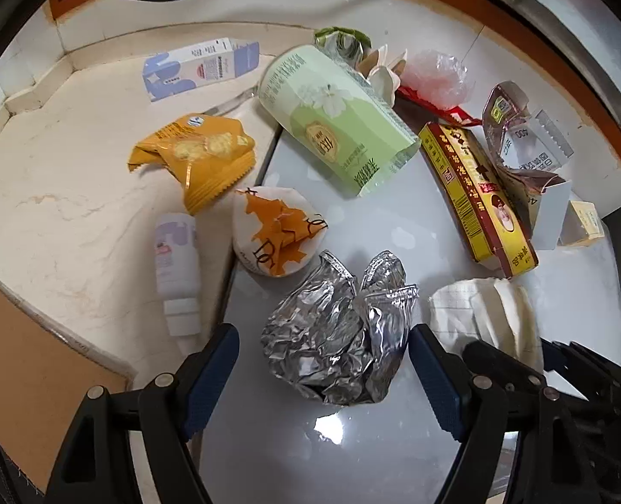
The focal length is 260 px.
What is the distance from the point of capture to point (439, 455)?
0.12m

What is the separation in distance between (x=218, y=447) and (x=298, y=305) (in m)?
0.10

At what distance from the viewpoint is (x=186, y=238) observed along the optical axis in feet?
0.41

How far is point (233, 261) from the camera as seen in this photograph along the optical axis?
15.4 cm

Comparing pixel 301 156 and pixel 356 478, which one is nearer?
pixel 356 478

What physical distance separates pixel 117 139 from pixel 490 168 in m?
0.32

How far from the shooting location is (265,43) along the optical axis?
0.708 ft

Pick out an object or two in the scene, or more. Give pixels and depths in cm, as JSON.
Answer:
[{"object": "orange wrapper", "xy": [198, 157], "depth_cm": 12.6}, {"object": "crumpled foil ball", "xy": [339, 333], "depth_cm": 11.0}, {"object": "paper lid", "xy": [275, 230], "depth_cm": 12.9}, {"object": "small white bottle", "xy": [176, 265], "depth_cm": 11.9}, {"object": "green paper cup", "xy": [335, 119], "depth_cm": 13.4}]

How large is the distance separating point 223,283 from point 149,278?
0.158 feet

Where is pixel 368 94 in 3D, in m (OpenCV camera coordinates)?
(0.033, -0.094, 0.134)

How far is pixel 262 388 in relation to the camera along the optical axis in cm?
12.9

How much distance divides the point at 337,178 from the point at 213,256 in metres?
0.10

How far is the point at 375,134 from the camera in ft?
0.43

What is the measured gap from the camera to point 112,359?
11.6 centimetres

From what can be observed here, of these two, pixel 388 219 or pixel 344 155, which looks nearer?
pixel 344 155

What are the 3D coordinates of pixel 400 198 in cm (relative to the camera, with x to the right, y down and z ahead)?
(6.6, -4.0, 18.5)

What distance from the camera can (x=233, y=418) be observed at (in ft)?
0.40

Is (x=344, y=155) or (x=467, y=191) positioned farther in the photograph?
(x=467, y=191)
